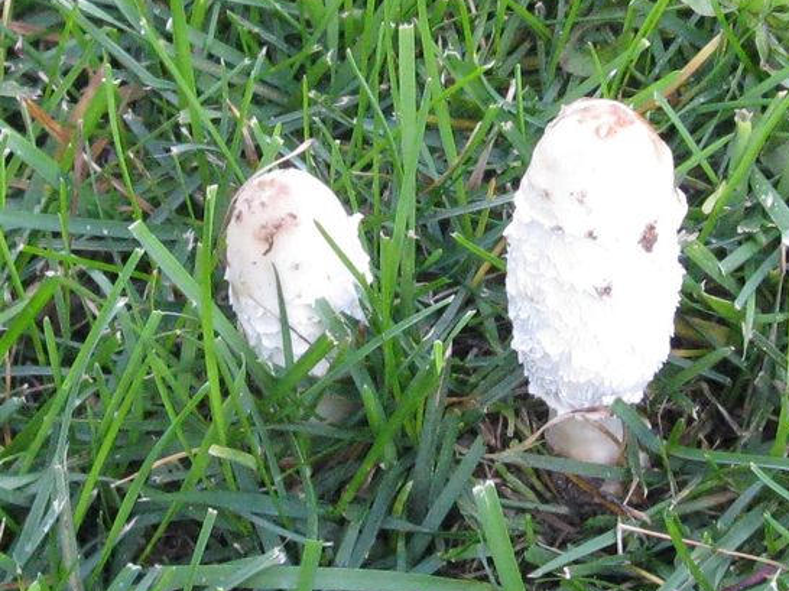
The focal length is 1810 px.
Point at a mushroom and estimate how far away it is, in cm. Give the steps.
Position in the image: (594, 269)
Edges: (585, 460), (603, 101)
Span in the image = √((603 − 585)² + (460 − 101)²) = 359 px
Physical span ≈ 9.9 cm
Depth = focal length × physical span ÷ span in the image = 1810 × 9.9 ÷ 359 = 49.9 cm
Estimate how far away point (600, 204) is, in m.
0.48
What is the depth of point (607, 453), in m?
0.58
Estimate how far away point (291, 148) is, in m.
0.64
